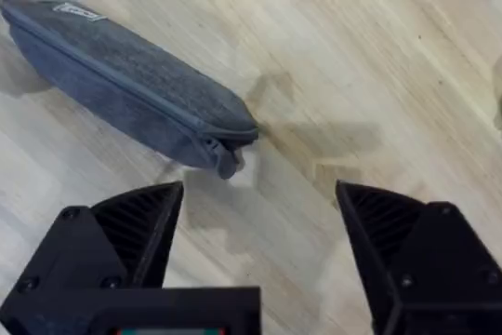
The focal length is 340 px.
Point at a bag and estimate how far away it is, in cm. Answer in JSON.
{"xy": [134, 84], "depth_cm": 25.9}
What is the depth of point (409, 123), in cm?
37.1
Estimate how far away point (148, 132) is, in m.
0.295
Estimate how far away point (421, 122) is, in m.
0.372
